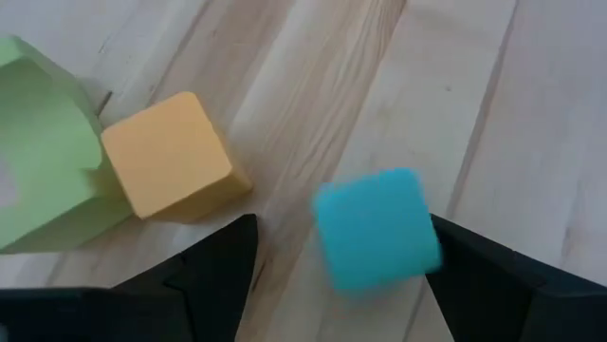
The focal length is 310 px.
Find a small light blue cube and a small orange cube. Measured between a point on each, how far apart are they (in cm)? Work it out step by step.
Small light blue cube: at (376, 228), depth ≈ 7.8 cm
Small orange cube: at (168, 155), depth ≈ 8.2 cm
Offset across the image ≈ 5.8 cm
Depth offset = 8.2 - 7.8 = 0.4 cm
Total distance = √(offset across the image² + depth offset²) = √(5.8² + 0.4²) = 5.8 cm
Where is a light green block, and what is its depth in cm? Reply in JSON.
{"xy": [43, 165], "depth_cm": 10.0}
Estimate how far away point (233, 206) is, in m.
0.11
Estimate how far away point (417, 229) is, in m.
0.08
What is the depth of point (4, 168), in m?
0.11
